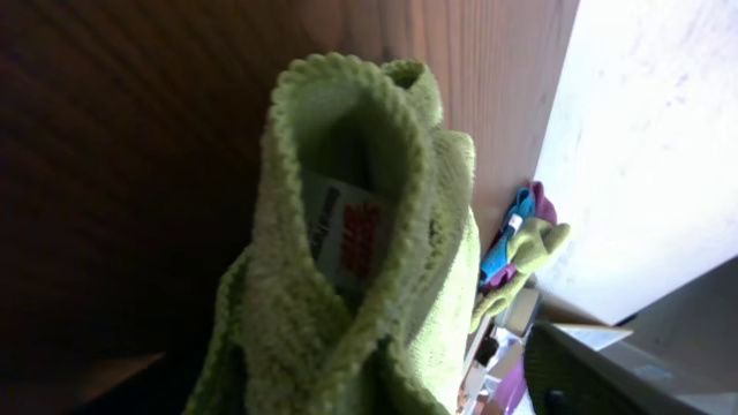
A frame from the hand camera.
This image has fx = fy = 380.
Query: so is the white tag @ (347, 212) more than 0.09m from the fingertips in a straight line or what? Reply YES or NO.
Result: NO
Query: In the photo, compared with the green cloth @ (367, 361), is the white tag down or up?
Result: up
